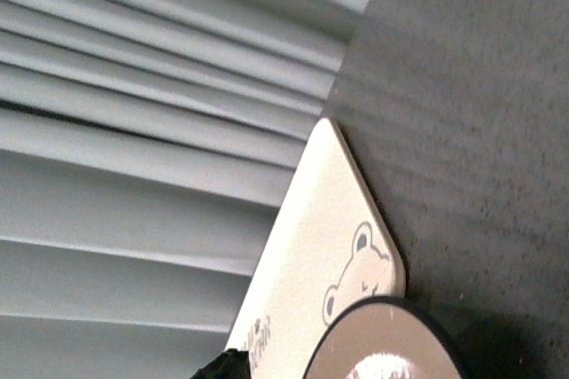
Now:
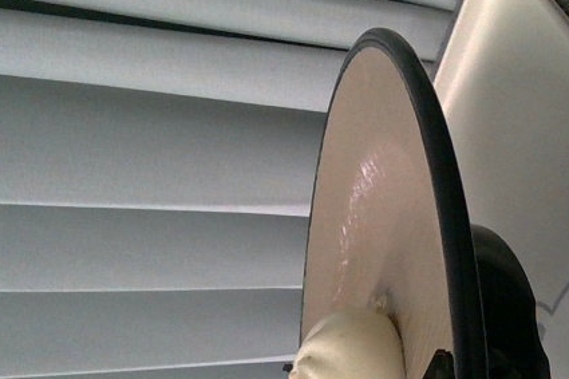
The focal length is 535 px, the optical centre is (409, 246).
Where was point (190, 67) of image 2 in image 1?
[143, 158]
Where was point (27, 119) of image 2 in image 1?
[20, 182]
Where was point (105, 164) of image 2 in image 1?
[67, 215]
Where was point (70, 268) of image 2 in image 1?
[11, 296]
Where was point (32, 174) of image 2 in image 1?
[15, 218]
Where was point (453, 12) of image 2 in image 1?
[306, 142]
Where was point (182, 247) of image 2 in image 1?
[103, 286]
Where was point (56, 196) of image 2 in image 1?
[27, 234]
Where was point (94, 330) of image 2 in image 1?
[6, 359]
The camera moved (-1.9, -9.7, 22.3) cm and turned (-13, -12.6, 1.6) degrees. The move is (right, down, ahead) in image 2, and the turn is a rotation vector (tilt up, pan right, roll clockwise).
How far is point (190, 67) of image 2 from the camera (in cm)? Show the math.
In image 1: (143, 158)
Lens distortion: small
Without the rotation = (143, 158) rotated by (13, 12.6, -1.6) degrees = (262, 45)
Disparity in x = 262 − 190 = 72 px
Pixels from centre = 262 − 409 = -147 px
Depth = (focal length × move right − pixels from centre × move ahead) / disparity = (535 × (-1.9) − (-147) × 22.3) / 72 = (-1016.5 − (-3278.1)) / 72 = 2261.6 / 72 = 31.4 cm
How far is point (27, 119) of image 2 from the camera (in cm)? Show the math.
In image 1: (20, 182)
Lens distortion: too large to triangulate
Depth by eye ≈ 34.5 cm
